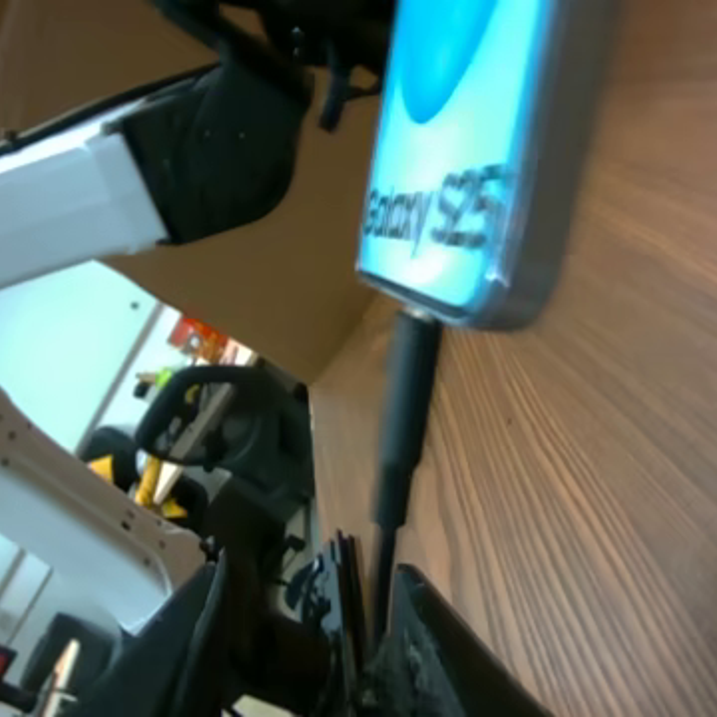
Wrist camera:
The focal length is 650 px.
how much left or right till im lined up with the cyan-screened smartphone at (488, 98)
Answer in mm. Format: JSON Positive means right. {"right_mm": 19}
